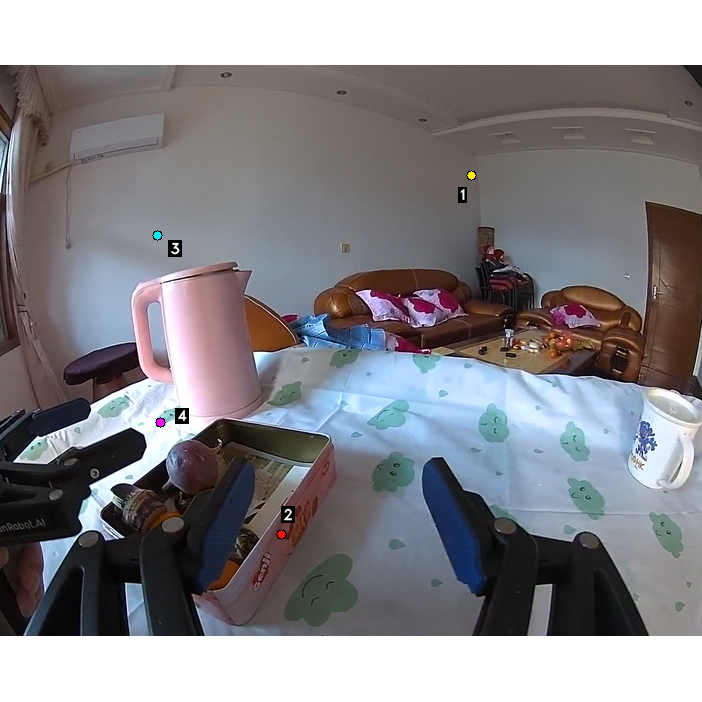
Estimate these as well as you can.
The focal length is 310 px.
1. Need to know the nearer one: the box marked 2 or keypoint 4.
box marked 2
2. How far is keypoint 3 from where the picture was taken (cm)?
199
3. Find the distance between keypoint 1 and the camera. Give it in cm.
395
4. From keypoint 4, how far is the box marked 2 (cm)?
34
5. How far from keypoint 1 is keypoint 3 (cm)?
423
